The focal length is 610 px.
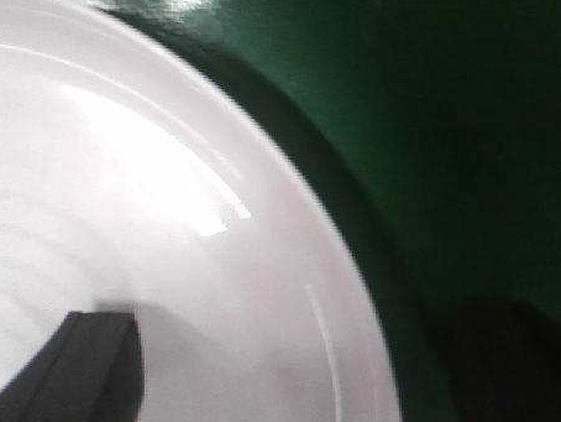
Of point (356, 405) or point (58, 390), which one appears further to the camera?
point (356, 405)

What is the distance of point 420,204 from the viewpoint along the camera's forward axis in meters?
0.121

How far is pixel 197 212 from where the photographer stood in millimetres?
122

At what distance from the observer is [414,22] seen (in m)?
0.114

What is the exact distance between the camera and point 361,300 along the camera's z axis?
11.6cm

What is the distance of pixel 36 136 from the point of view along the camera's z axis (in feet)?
0.406

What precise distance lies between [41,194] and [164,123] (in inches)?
1.19

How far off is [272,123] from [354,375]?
0.052 m

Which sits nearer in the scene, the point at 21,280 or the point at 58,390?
the point at 58,390

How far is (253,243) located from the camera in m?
0.121

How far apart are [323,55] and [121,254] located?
2.24 inches

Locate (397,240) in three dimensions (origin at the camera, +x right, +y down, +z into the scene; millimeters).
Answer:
(24, 6, 123)

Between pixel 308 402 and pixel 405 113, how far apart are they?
0.061m

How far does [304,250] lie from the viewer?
0.117 meters

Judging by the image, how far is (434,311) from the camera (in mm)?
125

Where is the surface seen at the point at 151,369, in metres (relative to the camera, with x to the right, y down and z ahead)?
(-0.026, 0.031, 0.124)

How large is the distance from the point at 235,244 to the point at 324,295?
0.020m

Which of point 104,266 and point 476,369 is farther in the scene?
point 104,266

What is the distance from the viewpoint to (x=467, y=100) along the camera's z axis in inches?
4.56

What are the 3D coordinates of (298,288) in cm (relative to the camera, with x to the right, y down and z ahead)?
(0.3, 1.5, 12.0)

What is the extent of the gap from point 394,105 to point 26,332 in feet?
0.292
